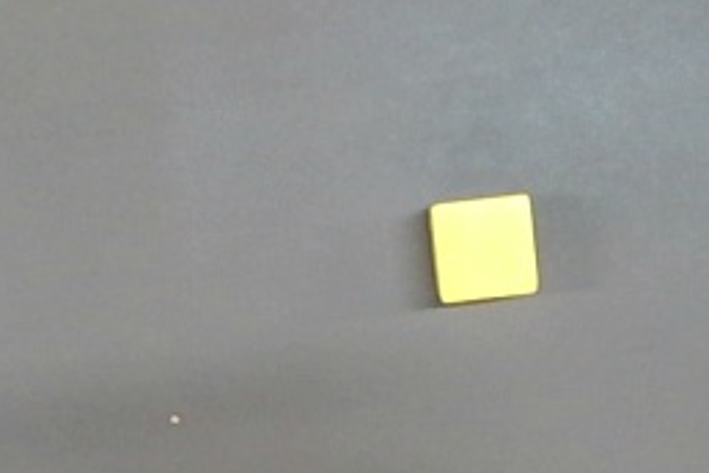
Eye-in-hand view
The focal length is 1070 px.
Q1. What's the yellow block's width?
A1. 4.9 cm

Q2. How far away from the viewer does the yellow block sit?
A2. 52.8 cm

